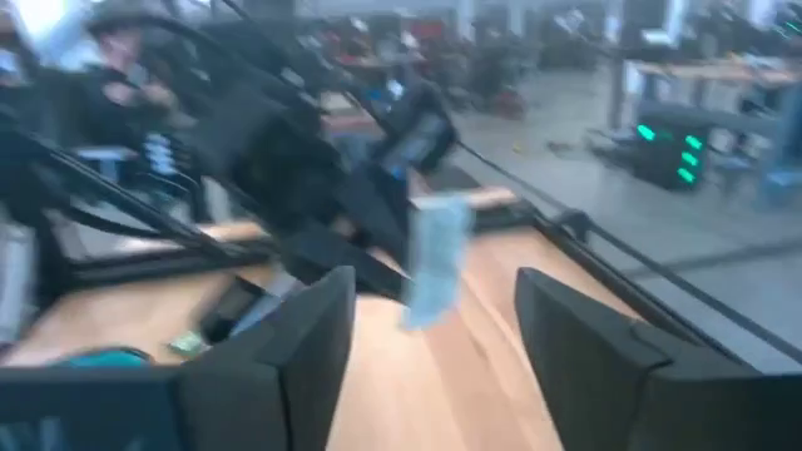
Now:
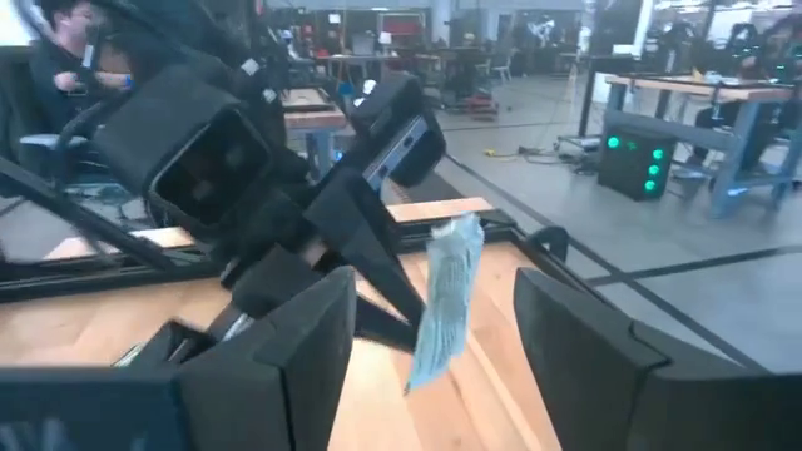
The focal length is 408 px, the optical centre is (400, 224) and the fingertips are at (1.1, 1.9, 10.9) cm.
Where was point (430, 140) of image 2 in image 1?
[444, 133]
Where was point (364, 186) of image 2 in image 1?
[383, 173]
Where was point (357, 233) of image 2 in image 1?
[377, 210]
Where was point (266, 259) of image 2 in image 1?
[306, 231]
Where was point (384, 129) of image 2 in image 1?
[406, 127]
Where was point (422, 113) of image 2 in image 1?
[438, 111]
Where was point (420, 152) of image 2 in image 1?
[435, 143]
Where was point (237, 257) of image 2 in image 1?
[285, 230]
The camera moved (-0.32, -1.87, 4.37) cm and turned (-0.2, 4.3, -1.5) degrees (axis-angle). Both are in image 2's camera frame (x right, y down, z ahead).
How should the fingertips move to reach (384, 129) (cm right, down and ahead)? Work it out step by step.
Same point in image 1: (406, 127)
Lens distortion: small
With the camera's turn undone = (406, 127) rotated by (0.2, -4.3, 1.5) degrees = (378, 125)
Shift in x = 378 − 384 = -6 px, too small to triangulate
Depth ≈ 20.8 cm
Right of the camera = (x − centre x) × depth ÷ focal length = (384 − 400) × 20.8 ÷ 408 = -0.8 cm
Down from the camera = (y − centre y) × depth ÷ focal length = (129 − 224) × 20.8 ÷ 408 = -4.8 cm
Offset = (right, down, depth) − fingertips = (-0.8, -4.8, 20.8) − (1.1, 1.9, 10.9) = (-1.9, -6.7, 9.9) cm
Between the fingers? no
